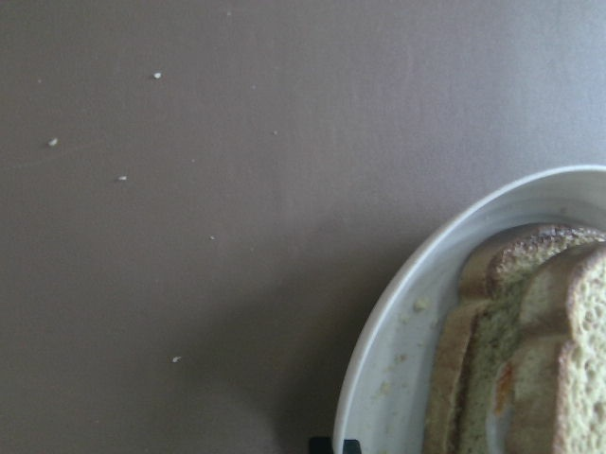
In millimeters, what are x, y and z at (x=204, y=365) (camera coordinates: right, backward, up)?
(-36, -159, -49)

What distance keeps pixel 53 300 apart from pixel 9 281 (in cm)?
1.4

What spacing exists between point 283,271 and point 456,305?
68 millimetres

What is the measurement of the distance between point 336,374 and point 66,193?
0.385 feet

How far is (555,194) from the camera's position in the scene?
182 mm

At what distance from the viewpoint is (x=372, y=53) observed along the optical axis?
176 millimetres

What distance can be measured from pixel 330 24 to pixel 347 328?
119 mm

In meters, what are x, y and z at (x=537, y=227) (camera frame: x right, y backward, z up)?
(0.092, -0.174, 0.001)

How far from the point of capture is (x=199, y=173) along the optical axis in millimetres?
159

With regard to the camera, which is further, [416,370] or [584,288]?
[416,370]

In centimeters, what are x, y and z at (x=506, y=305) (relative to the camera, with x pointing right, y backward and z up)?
(7.2, -15.6, -2.7)

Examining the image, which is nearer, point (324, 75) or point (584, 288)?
point (584, 288)

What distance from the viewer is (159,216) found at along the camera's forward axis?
0.155 m

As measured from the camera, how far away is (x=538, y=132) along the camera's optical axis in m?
0.197

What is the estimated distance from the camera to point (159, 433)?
6.09 inches

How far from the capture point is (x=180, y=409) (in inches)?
6.16

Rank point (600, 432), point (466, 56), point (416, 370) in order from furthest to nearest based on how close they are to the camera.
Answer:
point (466, 56) > point (416, 370) > point (600, 432)

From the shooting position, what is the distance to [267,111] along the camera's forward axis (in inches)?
6.49

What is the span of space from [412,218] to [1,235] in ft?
0.484

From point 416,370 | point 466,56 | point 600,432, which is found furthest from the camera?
point 466,56

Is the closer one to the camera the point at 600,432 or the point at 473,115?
the point at 600,432

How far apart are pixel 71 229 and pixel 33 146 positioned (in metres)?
0.030

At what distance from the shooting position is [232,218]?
16.2 centimetres
